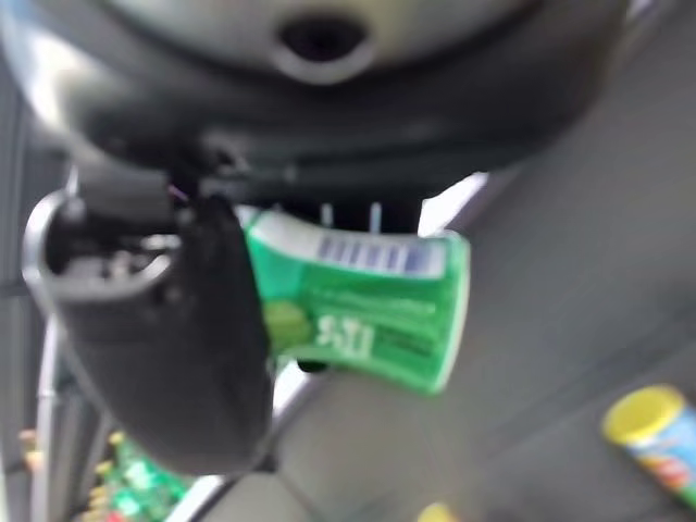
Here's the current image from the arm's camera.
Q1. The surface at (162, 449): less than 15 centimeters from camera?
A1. Yes

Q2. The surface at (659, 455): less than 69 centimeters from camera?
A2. Yes

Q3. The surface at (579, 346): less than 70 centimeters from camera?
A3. Yes

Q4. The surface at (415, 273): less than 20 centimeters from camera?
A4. Yes

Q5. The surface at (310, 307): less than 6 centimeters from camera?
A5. No

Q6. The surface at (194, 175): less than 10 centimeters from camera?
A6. Yes

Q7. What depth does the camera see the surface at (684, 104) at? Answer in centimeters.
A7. 34.2 centimeters

